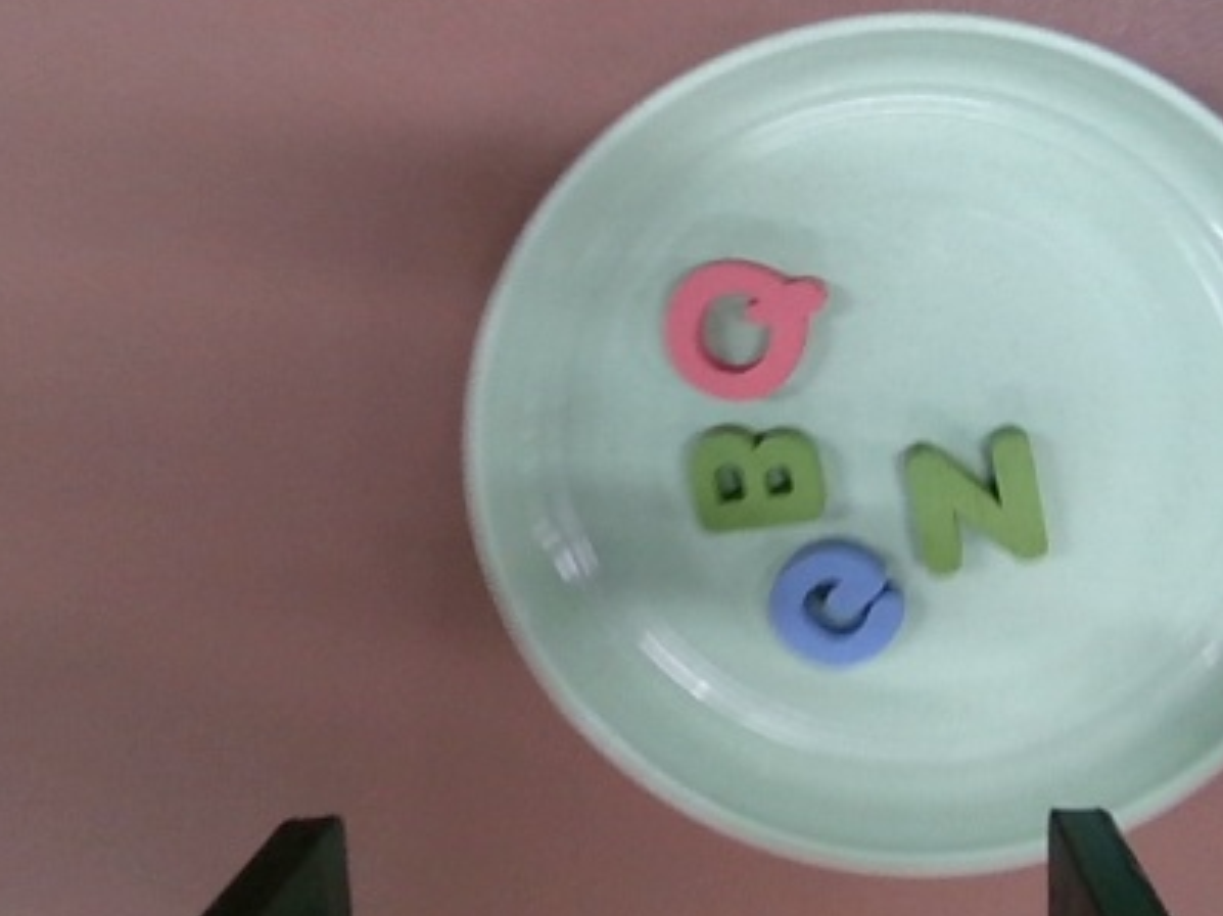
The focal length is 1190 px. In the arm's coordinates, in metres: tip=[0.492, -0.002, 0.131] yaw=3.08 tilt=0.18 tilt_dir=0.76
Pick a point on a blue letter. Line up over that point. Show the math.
Blue letter: at (835, 601)
Spot straight below the gripper: (786, 530)
Gap right in the picture ≈ 0.011 m
Gap up in the picture ≈ -0.020 m
Picture right, in the arm's axes = (cos(yaw), sin(yaw)) = (cos(3.08), sin(3.08)) = (-0.998, 0.062)
Picture up, in the arm's axes = (-sin(yaw), cos(yaw)) = (-0.062, -0.998)
Move = gap right · picture right + gap up · picture up = 0.011 · (-0.998, 0.062) + (-0.020) · (-0.062, -0.998) = (-0.010, 0.021) m
Target = tip + move = (0.492, -0.002) + (-0.010, 0.021) = (0.482, 0.019) m
Length of the move = √((-0.010)² + 0.021²) = 0.023 m
Lined up before moving (within 0.02 m)? 0.023 ≥ 0.02, so no
